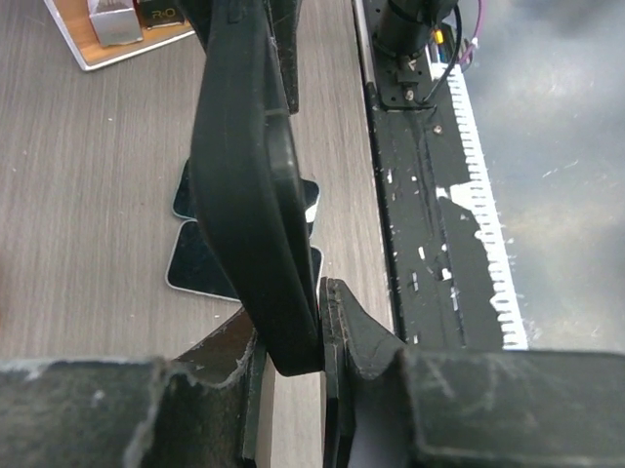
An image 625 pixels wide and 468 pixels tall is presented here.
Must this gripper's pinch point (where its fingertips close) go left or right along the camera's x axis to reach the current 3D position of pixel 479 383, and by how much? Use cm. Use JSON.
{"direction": "right", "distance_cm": 1.7}

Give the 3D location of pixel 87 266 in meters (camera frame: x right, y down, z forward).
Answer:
(-0.218, 0.032, 0.406)

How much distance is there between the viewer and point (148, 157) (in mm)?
453

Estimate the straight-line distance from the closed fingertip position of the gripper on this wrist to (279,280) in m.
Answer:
0.08

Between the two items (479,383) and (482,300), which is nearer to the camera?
(479,383)

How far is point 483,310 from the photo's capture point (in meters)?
0.44

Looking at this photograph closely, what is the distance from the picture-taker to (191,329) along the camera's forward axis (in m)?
0.40

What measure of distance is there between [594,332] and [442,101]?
1.027 feet

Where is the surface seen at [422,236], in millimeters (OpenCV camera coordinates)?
(120, 3, 461)

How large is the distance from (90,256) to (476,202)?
41.4 centimetres

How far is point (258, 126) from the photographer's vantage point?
0.211 ft

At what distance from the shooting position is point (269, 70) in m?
0.07

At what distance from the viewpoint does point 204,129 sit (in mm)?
64

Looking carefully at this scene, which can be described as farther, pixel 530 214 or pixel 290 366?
pixel 530 214

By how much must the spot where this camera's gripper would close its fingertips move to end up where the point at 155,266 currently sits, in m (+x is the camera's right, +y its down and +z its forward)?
(-0.151, 0.014, 0.265)

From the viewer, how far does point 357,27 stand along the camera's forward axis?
55.3 cm

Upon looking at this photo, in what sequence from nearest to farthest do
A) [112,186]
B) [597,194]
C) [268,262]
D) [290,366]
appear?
[268,262], [290,366], [112,186], [597,194]

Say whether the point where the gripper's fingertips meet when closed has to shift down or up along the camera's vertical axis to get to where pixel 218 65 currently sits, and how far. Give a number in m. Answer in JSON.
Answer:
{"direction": "up", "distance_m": 0.048}

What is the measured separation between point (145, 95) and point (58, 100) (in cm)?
9.4

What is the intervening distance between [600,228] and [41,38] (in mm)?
690

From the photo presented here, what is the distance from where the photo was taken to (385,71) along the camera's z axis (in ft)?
1.70

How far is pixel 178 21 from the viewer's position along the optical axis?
1.637 feet

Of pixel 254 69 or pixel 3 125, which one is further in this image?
pixel 3 125

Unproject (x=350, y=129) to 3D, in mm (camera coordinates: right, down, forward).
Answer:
(44, -124, 497)

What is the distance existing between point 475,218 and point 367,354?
0.43m

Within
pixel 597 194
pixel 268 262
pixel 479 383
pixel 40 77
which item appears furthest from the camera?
pixel 597 194

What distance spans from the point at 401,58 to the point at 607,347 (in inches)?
15.85
